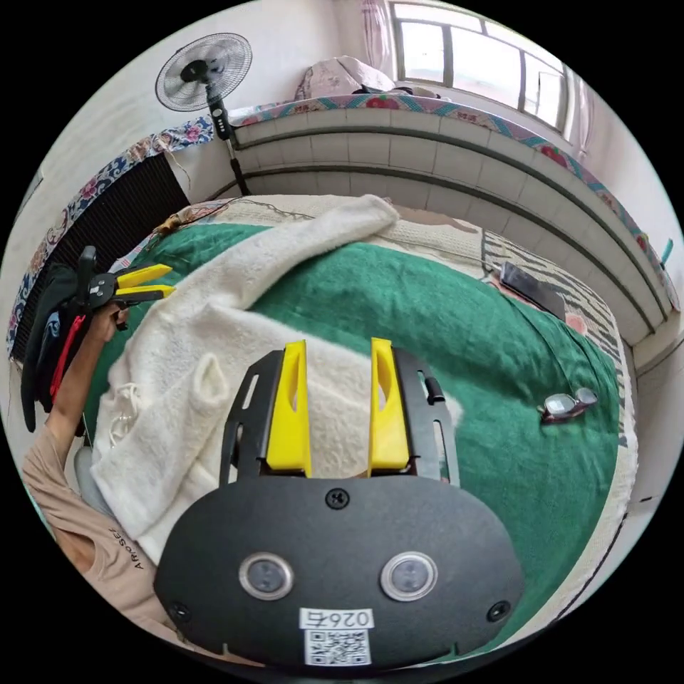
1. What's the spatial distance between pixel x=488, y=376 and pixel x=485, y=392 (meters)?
Roughly 0.023 meters.
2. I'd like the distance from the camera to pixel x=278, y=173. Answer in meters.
Roughly 0.942 meters.
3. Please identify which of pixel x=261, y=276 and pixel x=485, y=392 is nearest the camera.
Pixel x=485, y=392 is the nearer one.
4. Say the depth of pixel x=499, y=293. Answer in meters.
Somewhere near 0.280 meters.
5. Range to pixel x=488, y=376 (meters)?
Its depth is about 0.234 meters.
